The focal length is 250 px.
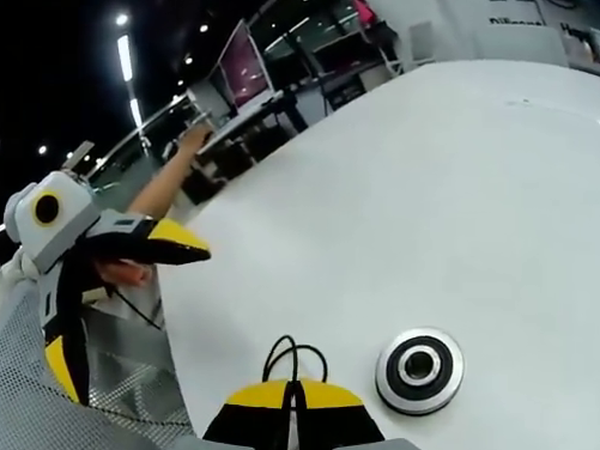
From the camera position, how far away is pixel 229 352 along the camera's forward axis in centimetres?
17.4

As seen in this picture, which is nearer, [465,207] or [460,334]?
[460,334]

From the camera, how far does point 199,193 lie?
11.105 ft

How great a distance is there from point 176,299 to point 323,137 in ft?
1.311

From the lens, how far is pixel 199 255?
0.148m

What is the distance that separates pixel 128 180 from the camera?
11.855 ft

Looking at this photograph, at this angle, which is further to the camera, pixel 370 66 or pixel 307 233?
pixel 370 66

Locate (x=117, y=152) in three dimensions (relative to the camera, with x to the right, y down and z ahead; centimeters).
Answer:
(-313.5, -136.6, 346.6)

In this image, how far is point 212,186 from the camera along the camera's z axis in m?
3.417

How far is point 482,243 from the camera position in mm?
140

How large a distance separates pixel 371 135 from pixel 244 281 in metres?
0.297

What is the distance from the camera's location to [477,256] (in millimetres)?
136

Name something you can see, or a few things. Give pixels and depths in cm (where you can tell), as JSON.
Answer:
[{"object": "wheel", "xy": [419, 370], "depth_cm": 8.9}, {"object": "rings", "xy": [392, 366]}]

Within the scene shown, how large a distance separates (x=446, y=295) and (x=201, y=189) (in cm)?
361.9

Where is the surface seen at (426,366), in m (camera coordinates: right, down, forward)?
(0.056, 0.060, 0.088)

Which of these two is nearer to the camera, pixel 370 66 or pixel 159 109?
pixel 370 66

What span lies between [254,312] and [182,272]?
0.186m

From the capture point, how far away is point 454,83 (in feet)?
1.490
